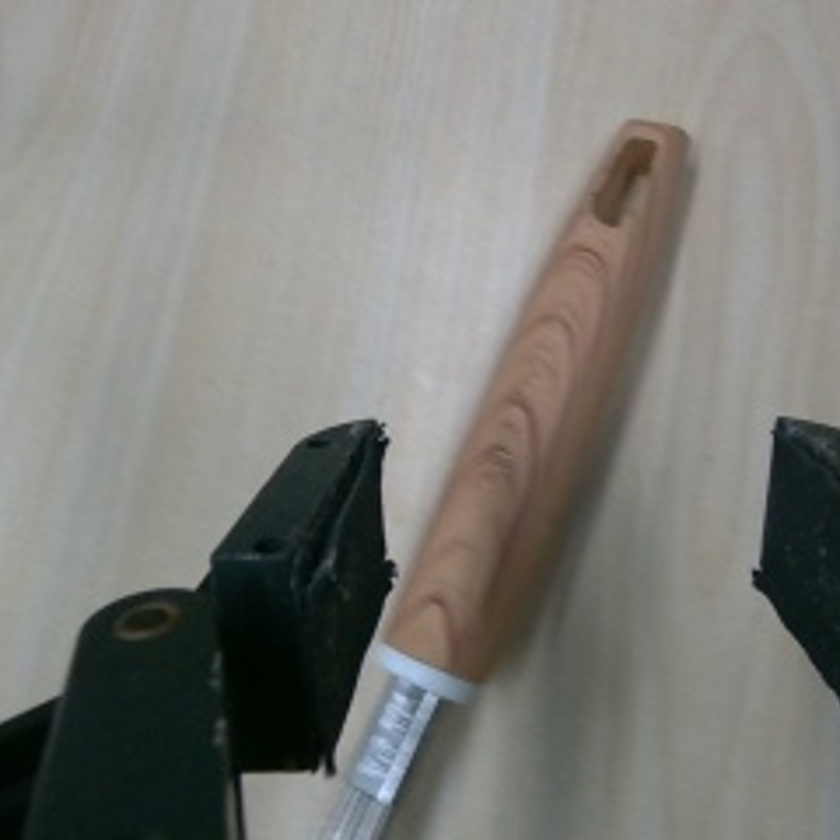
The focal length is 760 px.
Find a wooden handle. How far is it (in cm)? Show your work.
Position in the image: (512, 484)
Opposite edges: (436, 668), (660, 128)
Size in pixels = √((660 - 436)² + (668 - 128)²) = 585 px
True size ≈ 12.4 cm
Distance from the camera = focal length × true size / size in pixels = 760 × 12.4 / 585 = 16.1 cm
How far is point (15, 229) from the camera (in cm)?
19.0
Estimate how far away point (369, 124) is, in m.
0.19
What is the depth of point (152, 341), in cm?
17.7
